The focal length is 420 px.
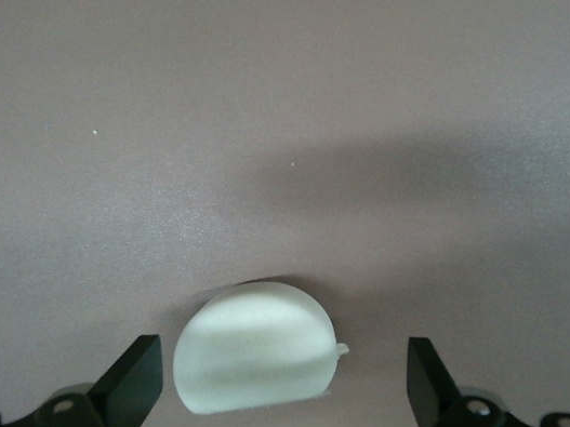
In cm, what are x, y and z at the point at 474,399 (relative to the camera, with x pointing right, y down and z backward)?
(4.8, 4.8, -10.5)

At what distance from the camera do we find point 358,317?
0.180 m

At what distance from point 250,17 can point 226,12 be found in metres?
0.011

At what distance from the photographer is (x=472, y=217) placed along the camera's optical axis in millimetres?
174

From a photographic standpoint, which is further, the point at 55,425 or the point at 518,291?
the point at 518,291

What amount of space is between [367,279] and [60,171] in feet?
0.462

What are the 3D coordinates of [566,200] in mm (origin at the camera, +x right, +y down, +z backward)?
(120, -5, -171)

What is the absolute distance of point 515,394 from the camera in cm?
17.5

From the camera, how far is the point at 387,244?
17.7 centimetres

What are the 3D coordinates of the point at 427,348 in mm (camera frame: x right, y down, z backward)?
(47, 45, -137)

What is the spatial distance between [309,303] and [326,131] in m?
0.072

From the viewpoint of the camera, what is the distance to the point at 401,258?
0.177m

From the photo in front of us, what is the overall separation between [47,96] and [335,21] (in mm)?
129

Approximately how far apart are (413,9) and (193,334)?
16.0cm

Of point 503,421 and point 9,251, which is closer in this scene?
point 503,421

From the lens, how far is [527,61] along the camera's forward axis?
17.0 centimetres

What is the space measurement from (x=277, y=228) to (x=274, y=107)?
52 millimetres

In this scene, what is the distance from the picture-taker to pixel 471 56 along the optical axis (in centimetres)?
17.2

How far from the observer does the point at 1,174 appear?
0.189 metres

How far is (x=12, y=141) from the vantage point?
0.616ft

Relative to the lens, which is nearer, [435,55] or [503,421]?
[503,421]
